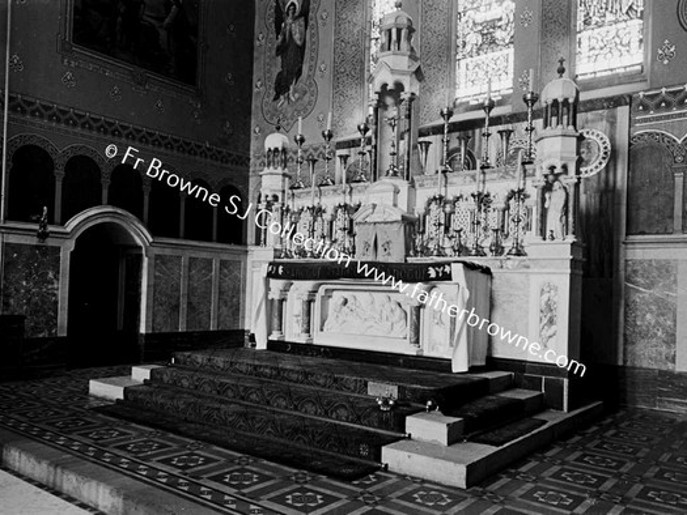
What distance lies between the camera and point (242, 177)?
1282cm

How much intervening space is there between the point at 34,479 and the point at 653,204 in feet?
24.6

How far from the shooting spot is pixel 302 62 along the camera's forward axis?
12129 mm

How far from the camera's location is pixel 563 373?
20.8 feet

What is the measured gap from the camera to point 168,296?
11236mm

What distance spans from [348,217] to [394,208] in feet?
4.02

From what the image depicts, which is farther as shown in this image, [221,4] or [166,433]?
[221,4]

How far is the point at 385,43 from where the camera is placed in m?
8.37

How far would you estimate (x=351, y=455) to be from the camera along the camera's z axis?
193 inches

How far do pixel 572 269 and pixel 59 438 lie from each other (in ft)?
17.2

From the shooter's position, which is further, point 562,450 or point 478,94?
point 478,94

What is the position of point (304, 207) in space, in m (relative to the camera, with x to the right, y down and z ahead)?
(-0.59, -0.76, 9.20)

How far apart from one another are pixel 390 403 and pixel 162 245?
7.08 meters

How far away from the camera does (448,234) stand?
7.60 metres

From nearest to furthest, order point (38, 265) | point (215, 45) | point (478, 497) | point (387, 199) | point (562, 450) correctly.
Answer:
point (478, 497)
point (562, 450)
point (387, 199)
point (38, 265)
point (215, 45)

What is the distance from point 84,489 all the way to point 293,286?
14.2ft

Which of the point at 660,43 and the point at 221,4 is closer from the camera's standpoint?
the point at 660,43

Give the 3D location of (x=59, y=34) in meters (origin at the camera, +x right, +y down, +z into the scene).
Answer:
(-4.57, -3.59, 9.84)

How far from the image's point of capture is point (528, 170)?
287 inches

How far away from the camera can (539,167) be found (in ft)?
22.1

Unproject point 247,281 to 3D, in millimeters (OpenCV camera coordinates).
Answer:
(-1967, 498, 12581)

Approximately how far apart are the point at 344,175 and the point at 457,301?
9.89 feet

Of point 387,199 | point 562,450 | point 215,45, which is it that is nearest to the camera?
point 562,450
